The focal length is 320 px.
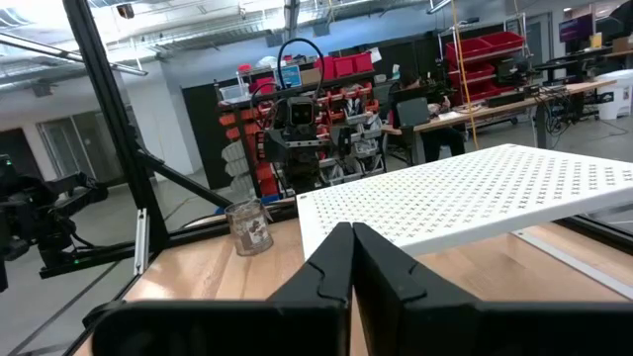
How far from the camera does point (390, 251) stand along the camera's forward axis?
0.264 ft

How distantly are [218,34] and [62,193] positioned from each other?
453.9cm

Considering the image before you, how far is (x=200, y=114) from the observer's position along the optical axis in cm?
362.5

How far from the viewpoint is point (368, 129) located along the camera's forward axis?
7.707 feet

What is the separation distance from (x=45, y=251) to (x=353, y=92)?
1.961m

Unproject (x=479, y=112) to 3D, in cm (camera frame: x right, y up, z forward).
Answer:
(119.1, 49.7, 234.6)

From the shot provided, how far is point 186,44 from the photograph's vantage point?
466.7 cm

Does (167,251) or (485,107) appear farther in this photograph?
(485,107)

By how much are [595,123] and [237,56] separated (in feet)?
16.639

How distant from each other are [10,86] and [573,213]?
619.8cm

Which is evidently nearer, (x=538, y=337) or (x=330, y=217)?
(x=538, y=337)

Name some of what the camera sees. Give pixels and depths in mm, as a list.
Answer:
- board (415, 213): 300 mm

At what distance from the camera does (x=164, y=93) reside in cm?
485.3

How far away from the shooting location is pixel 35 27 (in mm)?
3576

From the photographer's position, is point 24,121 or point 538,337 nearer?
point 538,337

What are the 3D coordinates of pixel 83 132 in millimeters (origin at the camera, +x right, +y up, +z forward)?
(-3413, 690, 4596)

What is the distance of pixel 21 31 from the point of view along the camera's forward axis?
3.793m

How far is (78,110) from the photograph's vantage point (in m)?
4.554
